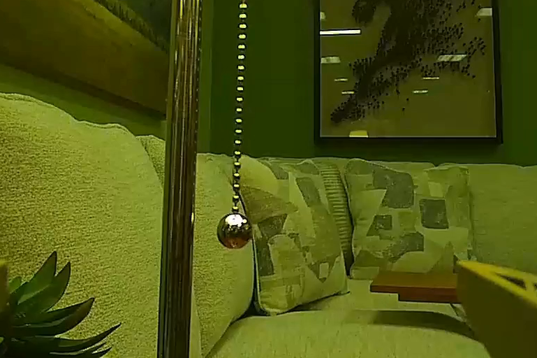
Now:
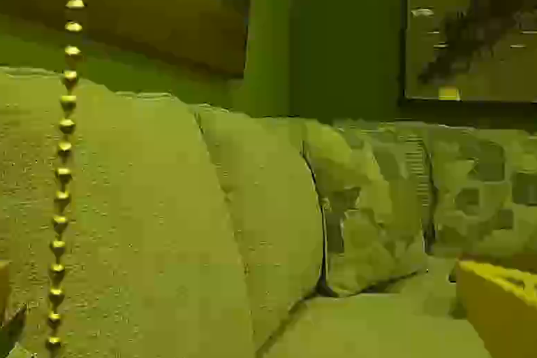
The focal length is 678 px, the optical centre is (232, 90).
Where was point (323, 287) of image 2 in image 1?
[255, 307]
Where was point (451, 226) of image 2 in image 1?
[367, 250]
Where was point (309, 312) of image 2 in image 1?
[244, 327]
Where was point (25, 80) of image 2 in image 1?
[16, 104]
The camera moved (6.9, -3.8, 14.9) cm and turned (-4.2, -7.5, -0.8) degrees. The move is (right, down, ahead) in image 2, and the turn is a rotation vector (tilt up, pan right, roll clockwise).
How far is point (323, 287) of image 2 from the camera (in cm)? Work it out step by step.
Match in image 1: (255, 307)
Lens distortion: small
Corrected for the turn = (255, 307) rotated by (4.2, 7.5, 0.8) degrees = (341, 257)
Shift in y = 257 - 287 = -30 px
Pixels from centre = 257 - 90 = 167 px
Depth = (focal length × move down - pixels from centre × move ahead) / shift = (678 × (-3.8) - 167 × 14.9) / (-30) = (-2576.4 - 2488.3) / (-30) = -5064.7 / (-30) = 168.8 cm
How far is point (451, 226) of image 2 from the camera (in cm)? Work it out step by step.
Match in image 1: (367, 250)
Lens distortion: small
Corrected for the turn = (367, 250) rotated by (4.2, 7.5, 0.8) degrees = (458, 205)
Shift in y = 205 - 226 = -21 px
Pixels from centre = 205 - 90 = 115 px
Depth = (focal length × move down - pixels from centre × move ahead) / shift = (678 × (-3.8) - 115 × 14.9) / (-21) = (-2576.4 - 1713.5) / (-21) = -4289.9 / (-21) = 204.3 cm
